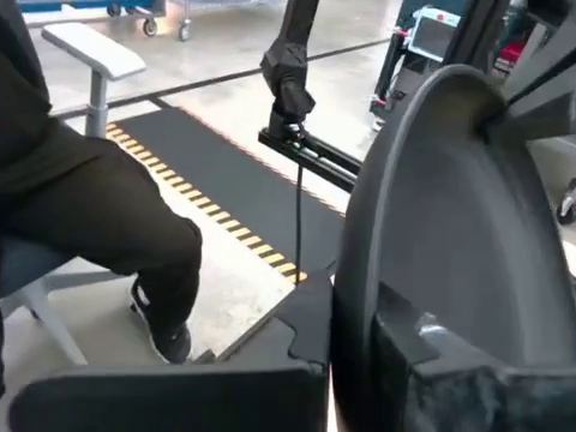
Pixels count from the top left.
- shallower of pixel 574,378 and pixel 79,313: Pixel 574,378
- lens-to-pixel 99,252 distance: 69.1 centimetres
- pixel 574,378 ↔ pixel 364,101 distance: 278.5 centimetres
